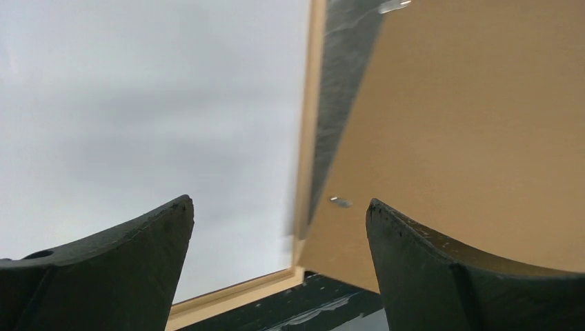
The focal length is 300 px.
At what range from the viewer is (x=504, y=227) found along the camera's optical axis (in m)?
0.29

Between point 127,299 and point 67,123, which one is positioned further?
point 67,123

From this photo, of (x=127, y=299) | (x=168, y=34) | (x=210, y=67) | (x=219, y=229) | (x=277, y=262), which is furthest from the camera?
(x=277, y=262)

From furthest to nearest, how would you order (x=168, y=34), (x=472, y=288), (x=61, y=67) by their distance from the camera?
(x=168, y=34) → (x=61, y=67) → (x=472, y=288)

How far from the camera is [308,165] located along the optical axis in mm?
383

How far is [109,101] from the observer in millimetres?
255

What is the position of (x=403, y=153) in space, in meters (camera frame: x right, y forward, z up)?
(0.111, 0.297, 0.014)

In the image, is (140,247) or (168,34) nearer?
(140,247)

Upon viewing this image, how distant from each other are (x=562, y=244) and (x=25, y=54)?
0.49 m

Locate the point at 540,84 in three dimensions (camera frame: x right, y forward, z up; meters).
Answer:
(0.221, 0.262, 0.074)

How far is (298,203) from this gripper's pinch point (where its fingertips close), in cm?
24.6

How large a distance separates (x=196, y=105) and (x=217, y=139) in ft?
0.14

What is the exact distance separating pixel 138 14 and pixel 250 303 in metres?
0.35

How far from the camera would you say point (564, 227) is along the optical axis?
28.1cm

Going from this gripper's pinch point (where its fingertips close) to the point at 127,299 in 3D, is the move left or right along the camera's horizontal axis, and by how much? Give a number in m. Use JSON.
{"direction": "left", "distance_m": 0.043}

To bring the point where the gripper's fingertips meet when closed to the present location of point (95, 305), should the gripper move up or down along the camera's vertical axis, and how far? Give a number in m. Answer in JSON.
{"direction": "down", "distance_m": 0.017}

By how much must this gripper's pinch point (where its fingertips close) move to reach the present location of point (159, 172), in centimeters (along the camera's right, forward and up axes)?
(-12.3, 14.2, 1.2)

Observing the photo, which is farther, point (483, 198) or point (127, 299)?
point (483, 198)

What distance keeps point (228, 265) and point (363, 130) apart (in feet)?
0.73

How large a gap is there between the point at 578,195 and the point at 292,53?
0.32 m

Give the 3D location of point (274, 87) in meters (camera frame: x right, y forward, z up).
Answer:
(-0.020, 0.350, 0.094)

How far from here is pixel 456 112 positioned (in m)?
0.28

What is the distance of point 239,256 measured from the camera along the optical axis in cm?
36.5

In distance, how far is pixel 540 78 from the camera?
0.26m

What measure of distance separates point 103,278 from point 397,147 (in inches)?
10.78

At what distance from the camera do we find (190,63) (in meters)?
0.29

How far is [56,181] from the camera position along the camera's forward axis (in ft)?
0.80
